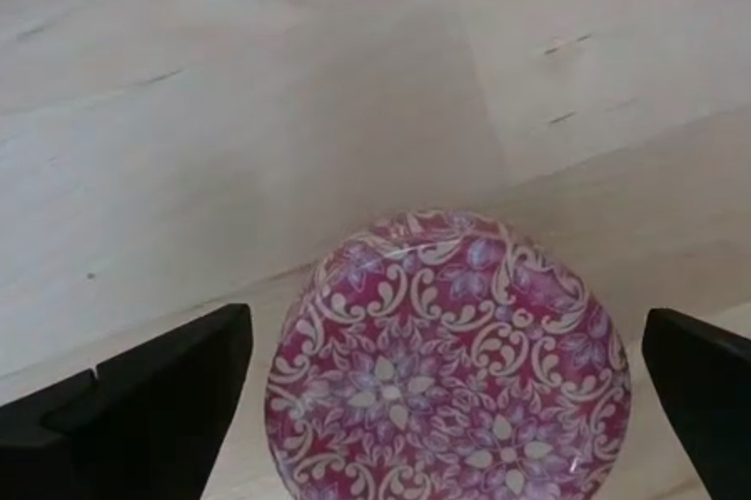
- How distant is the pink patterned candle stick holder at pixel (x=451, y=372) from the gripper fingertips?
a) 1.0 inches
b) 1.7 inches
- a
